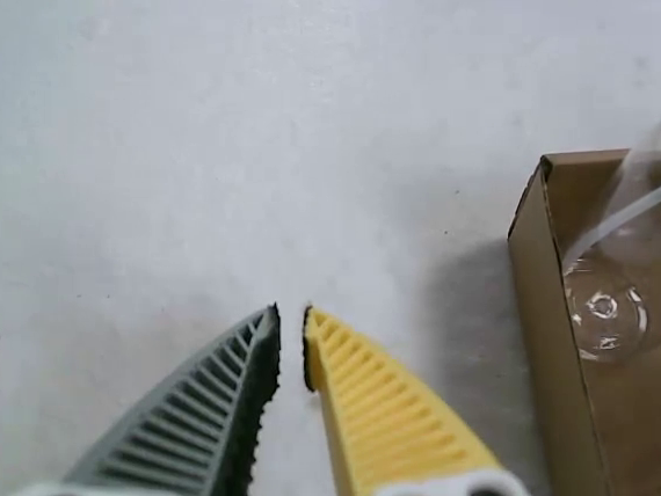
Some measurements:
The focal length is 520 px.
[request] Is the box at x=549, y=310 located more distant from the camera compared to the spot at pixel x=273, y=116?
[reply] No.
